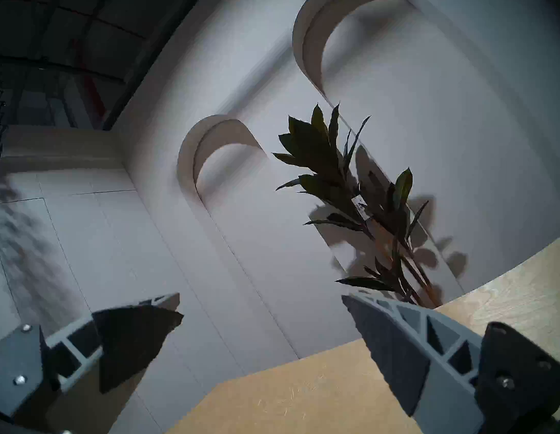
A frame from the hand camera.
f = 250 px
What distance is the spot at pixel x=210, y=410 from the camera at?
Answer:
Approx. 0.58 meters.
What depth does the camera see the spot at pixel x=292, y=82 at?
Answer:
Approx. 1.49 meters.
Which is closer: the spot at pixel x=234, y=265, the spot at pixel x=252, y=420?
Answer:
The spot at pixel x=252, y=420.
